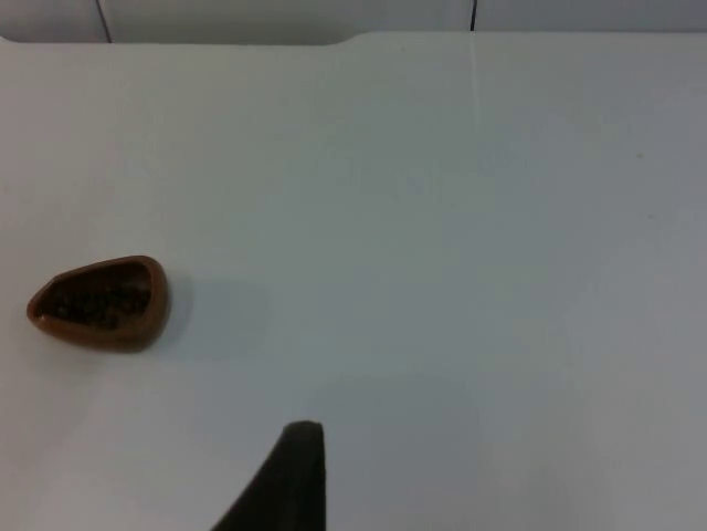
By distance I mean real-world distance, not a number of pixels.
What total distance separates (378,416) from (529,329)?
126 mm

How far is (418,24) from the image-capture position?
28.14 inches

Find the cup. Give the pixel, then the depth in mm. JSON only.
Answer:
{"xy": [99, 302], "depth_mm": 476}

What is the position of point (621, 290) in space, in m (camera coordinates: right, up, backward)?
(0.194, -0.004, -0.489)

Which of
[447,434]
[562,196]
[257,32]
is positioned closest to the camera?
[447,434]

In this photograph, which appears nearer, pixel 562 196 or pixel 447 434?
pixel 447 434

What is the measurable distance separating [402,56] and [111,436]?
47.1 cm

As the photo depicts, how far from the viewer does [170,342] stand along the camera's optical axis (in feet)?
1.535

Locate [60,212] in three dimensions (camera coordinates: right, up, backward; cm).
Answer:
(-23.8, 5.9, -55.3)

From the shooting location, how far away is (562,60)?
2.236 ft

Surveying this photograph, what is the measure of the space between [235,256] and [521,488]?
0.266 metres

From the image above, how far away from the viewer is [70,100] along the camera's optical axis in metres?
0.656

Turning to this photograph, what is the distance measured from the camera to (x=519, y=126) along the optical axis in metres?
0.614

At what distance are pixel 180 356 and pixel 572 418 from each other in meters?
0.259

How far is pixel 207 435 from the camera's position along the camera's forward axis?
42.1 cm

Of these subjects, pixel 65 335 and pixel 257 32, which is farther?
pixel 257 32

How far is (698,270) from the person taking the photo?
0.500 m

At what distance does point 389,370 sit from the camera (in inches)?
17.65
